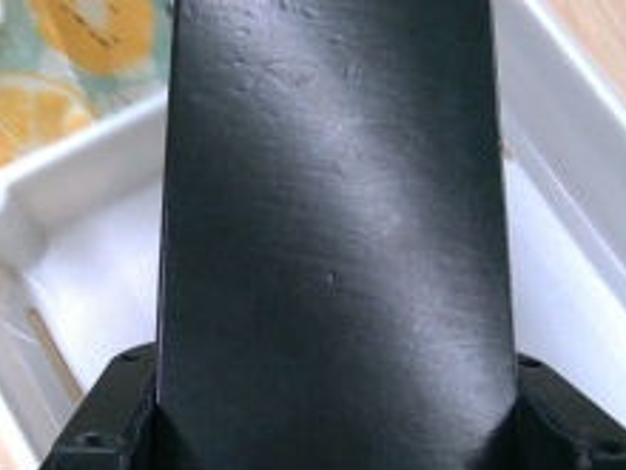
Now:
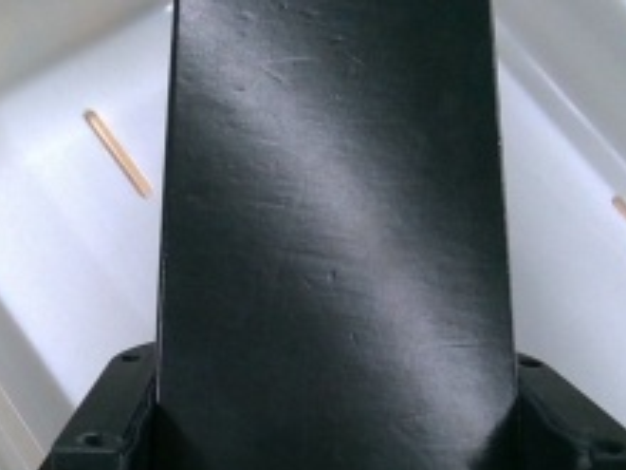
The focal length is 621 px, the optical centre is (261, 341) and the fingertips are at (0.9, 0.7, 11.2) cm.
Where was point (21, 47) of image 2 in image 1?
[127, 171]
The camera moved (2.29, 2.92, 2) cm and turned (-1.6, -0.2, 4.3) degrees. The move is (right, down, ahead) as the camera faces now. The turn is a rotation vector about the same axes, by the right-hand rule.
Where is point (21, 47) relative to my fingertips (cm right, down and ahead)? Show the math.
Match in image 1: (127, 171)
Lens distortion: small
Corrected for the turn = (127, 171) rotated by (1.6, 0.2, -4.3) degrees = (115, 163)
Parallax in y = 163 - 47 = 116 px
Pixels from centre = 163 - 341 = -178 px
Depth = (focal length * move down - pixels from centre * move ahead) / parallax = (621 * 2.92 - (-178) * 2) / 116 = (1813.32 - (-356)) / 116 = 2169.32 / 116 = 18.7 cm
Right of the camera = (x - centre x) * depth / focal length = (21 - 261) * 18.7 / 621 = -7.2 cm
Down from the camera = (y - centre y) * depth / focal length = (47 - 341) * 18.7 / 621 = -8.9 cm
From the fingertips = (right, down, depth) - fingertips = (-7.2, -8.9, 18.7) - (0.9, 0.7, 11.2) = (-8.1, -9.6, 7.5) cm
Would the fingertips close on that exact spot? no
